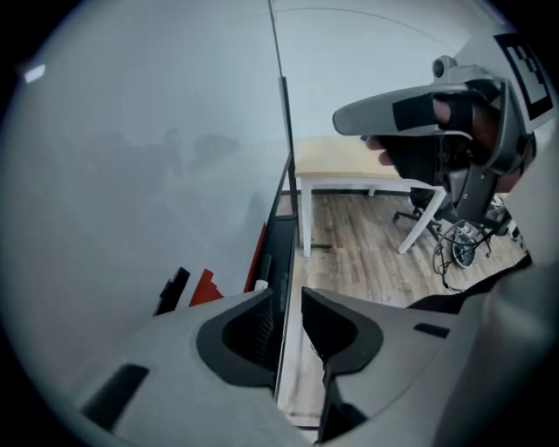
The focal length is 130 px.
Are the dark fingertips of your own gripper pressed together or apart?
Apart, with a gap between them
Estimate how far from the lens the point at 282,253 is. Answer in cm. Just the number.
20.0
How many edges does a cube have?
Twelve
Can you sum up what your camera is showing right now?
Gripper jaws sit at the bottom of a fisheye view with a large whiteboard-like surface on the left, a hand holding another gripper-like device on the right, and a light wooden table on a wood-look floor behind.
What's the distance from my viewpoint to the spot at pixel 382,206? Answer in cm. Just the number.
146.1
